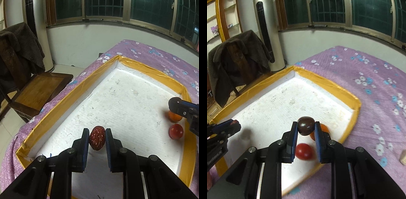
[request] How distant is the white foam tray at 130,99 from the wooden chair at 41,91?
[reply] I get 0.618 m.
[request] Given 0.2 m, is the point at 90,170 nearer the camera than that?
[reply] Yes
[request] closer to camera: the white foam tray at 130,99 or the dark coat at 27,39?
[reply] The white foam tray is the nearer one.
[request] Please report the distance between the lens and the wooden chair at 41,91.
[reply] Depth: 0.604 m.
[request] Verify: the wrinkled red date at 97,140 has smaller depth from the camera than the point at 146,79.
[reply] Yes
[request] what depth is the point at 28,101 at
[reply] 0.539 m, roughly.
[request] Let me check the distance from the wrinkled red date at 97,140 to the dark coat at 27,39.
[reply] ~0.827 m
